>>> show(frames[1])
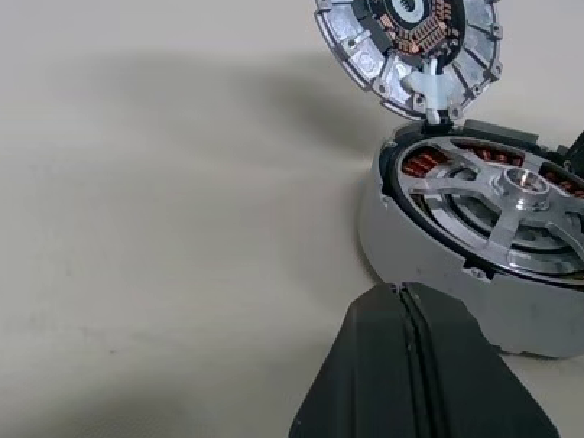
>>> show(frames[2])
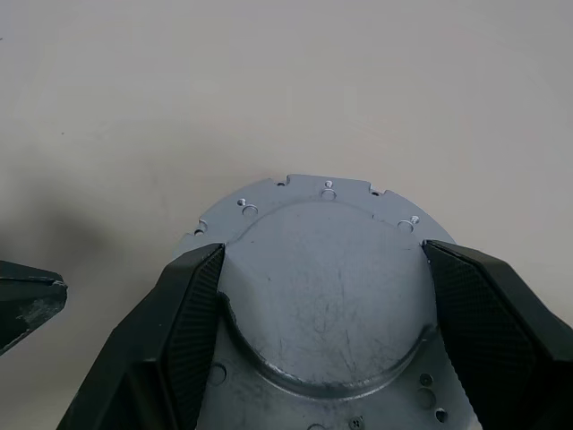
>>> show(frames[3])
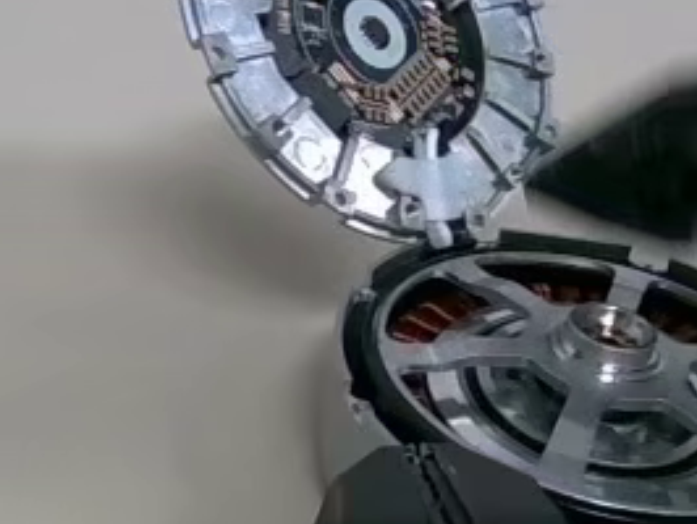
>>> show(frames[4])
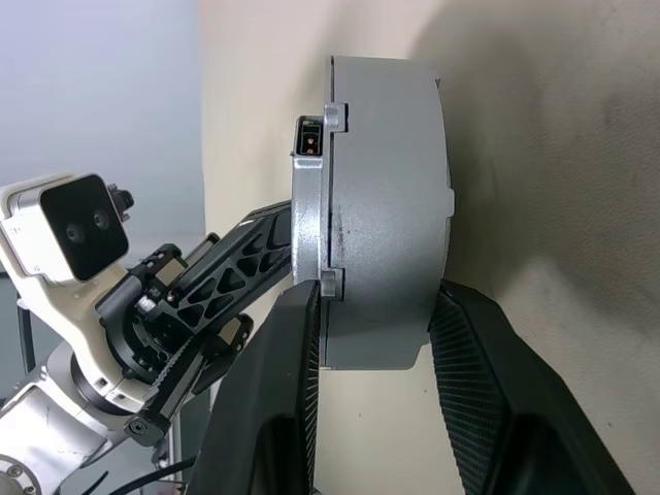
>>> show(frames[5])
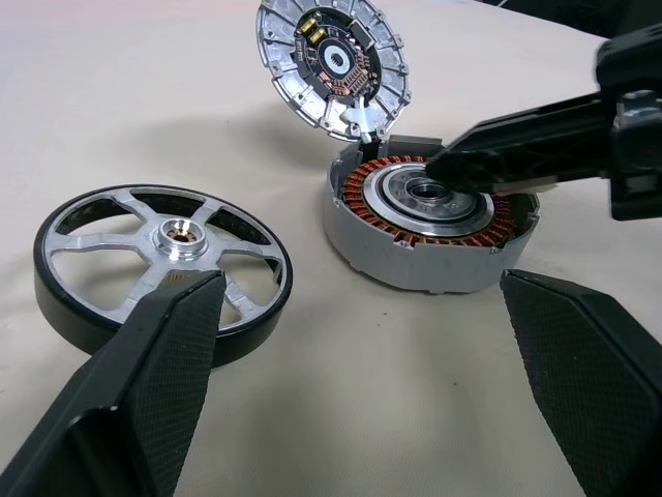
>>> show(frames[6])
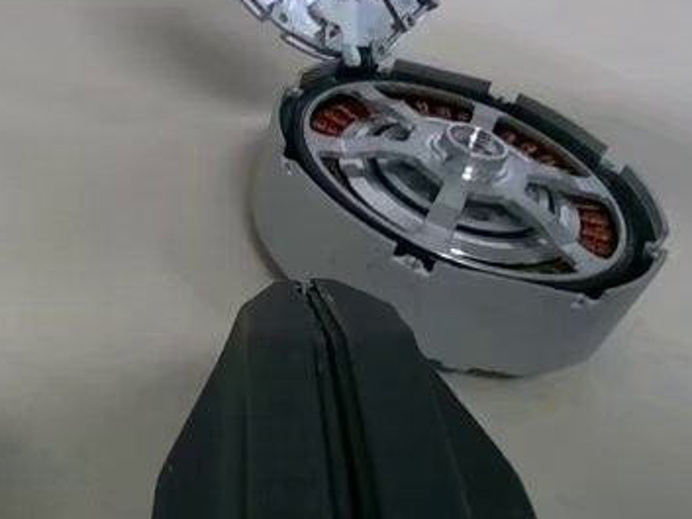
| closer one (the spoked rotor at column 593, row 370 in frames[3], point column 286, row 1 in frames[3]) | the spoked rotor at column 593, row 370 in frames[3] |
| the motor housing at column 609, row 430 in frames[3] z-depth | 6.7 inches |
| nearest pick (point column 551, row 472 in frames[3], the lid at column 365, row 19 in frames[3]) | point column 551, row 472 in frames[3] |
